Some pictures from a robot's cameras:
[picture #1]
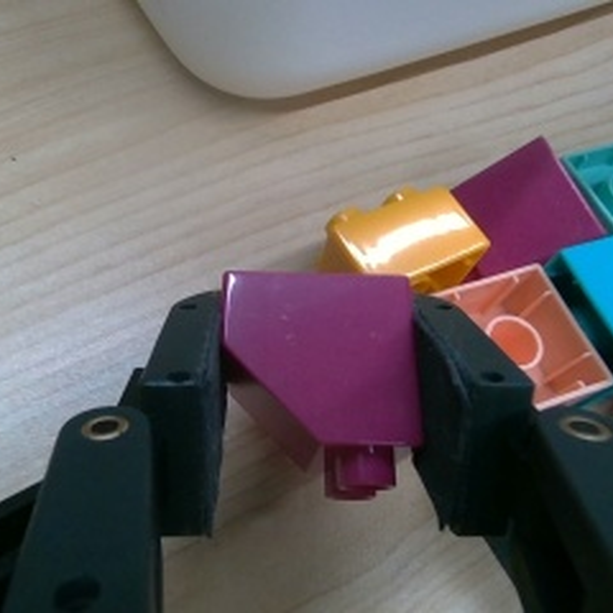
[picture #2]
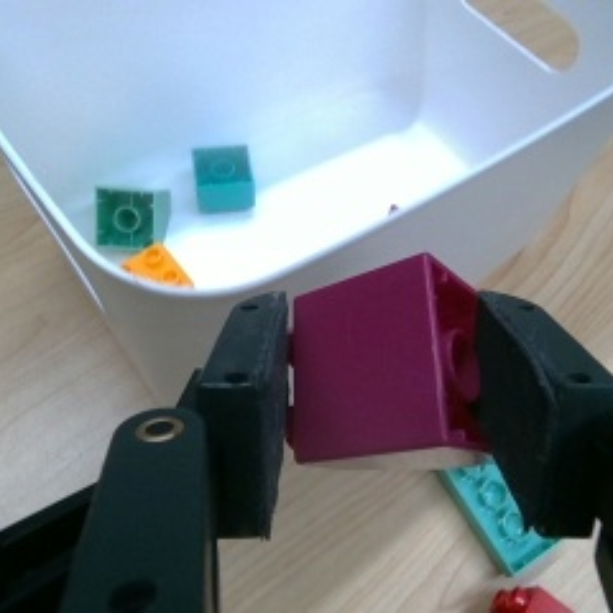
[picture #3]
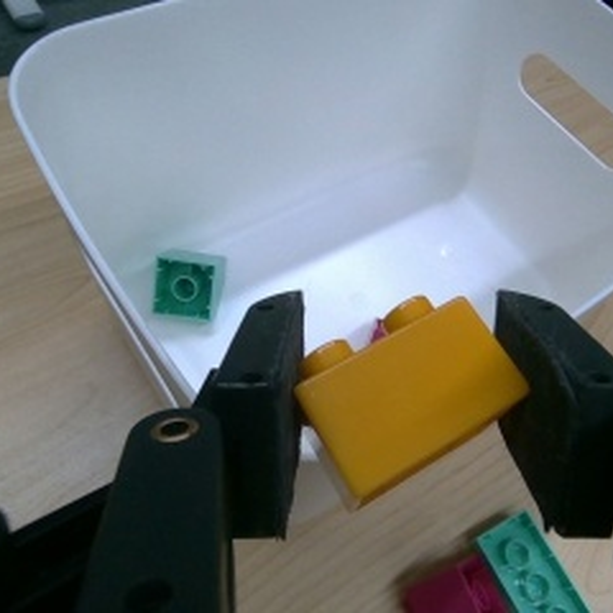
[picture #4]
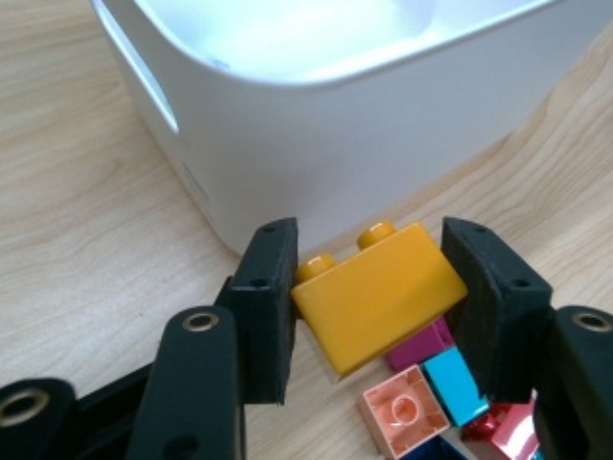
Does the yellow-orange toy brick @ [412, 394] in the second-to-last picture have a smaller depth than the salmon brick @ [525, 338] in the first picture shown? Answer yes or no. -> yes
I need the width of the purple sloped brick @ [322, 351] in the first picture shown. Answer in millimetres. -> 31
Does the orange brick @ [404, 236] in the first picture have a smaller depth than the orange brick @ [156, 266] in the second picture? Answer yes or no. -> yes
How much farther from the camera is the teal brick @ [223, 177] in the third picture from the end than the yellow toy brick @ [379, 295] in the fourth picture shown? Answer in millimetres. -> 218
